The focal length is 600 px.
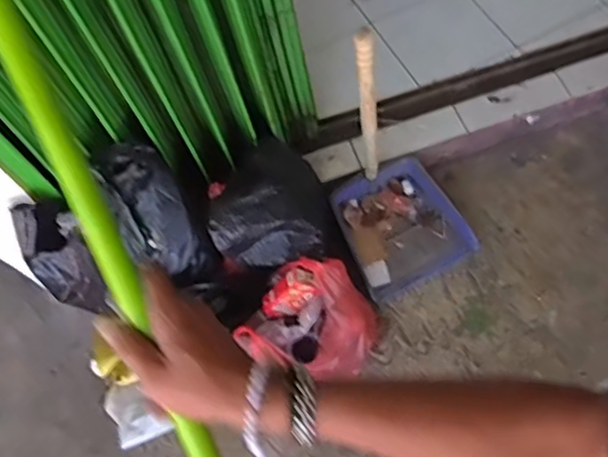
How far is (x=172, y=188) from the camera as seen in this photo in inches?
50.45

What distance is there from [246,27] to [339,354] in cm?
70.9

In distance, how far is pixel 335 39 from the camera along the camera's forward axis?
5.880 ft

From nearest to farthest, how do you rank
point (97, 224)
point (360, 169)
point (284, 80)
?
point (97, 224) < point (284, 80) < point (360, 169)

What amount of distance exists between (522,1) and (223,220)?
1.145 meters

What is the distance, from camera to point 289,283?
1266 millimetres

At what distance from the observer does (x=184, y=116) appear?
128.7 cm

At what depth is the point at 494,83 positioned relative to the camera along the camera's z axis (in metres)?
1.605

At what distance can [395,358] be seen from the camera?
4.611 ft

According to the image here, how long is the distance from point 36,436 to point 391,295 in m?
0.900

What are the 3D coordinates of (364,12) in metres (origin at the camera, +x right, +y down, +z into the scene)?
(0.179, -0.628, 1.740)

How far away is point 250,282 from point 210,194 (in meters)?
0.217

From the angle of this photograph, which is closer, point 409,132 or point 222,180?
point 222,180

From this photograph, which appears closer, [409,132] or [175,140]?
[175,140]

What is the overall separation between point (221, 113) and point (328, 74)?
24.35 inches

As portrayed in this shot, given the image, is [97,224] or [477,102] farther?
[477,102]

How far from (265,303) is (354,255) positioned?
0.301m

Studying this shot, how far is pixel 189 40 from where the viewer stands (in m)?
1.166

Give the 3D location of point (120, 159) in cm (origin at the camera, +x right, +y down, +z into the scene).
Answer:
(-36.9, -13.9, 123.4)

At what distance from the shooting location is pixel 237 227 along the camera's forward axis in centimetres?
124.8

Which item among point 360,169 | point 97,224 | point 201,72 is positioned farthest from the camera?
point 360,169

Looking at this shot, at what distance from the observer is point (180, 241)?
1.294m

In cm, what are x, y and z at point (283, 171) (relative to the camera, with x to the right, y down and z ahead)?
(-4.7, -13.1, 139.5)
